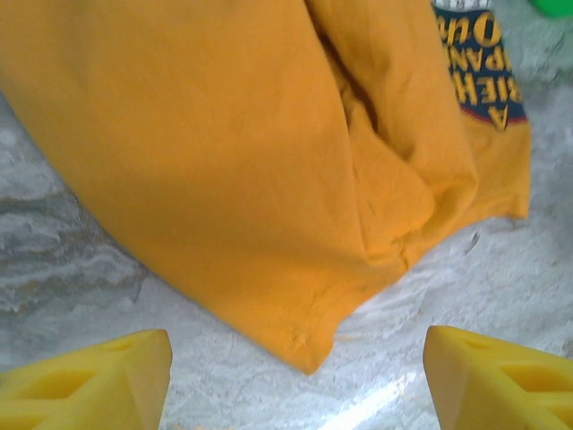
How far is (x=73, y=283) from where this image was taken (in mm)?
186

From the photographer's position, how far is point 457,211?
0.251 metres

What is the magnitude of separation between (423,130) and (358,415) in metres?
0.188

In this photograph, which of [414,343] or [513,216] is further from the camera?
[513,216]

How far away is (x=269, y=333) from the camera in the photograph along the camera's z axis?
200 millimetres

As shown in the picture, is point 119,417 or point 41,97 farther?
point 41,97

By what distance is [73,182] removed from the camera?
19.1 centimetres

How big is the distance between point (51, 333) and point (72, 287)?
0.024 m

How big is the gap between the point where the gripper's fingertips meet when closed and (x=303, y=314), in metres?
0.116

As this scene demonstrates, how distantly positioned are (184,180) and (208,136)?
0.027 meters

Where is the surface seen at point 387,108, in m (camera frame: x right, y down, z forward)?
(0.063, -0.070, 0.230)

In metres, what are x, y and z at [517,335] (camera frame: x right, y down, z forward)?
(0.177, 0.093, 0.271)

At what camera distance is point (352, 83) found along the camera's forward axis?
0.814 feet

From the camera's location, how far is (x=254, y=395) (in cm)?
20.1

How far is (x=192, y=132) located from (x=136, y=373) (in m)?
0.141

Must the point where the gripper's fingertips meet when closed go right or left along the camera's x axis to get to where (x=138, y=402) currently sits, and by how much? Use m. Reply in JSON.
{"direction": "left", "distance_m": 0.035}

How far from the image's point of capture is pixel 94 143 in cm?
18.3

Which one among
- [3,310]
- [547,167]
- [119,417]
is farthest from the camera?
[547,167]

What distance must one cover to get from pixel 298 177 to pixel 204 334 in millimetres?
105

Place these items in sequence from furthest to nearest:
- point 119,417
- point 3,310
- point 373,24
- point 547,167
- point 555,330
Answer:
point 547,167 > point 555,330 > point 373,24 > point 3,310 > point 119,417

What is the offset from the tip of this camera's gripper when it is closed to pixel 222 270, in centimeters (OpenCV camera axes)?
(-4.0, -0.4, 10.8)

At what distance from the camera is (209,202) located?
191mm

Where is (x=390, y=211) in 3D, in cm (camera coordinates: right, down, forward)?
(6.5, -0.2, 22.8)

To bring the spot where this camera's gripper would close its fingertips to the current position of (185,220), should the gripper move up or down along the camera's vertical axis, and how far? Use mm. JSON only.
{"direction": "up", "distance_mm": 32}

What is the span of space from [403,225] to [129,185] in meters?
0.168

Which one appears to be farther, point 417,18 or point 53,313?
point 417,18

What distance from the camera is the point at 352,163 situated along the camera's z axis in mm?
221
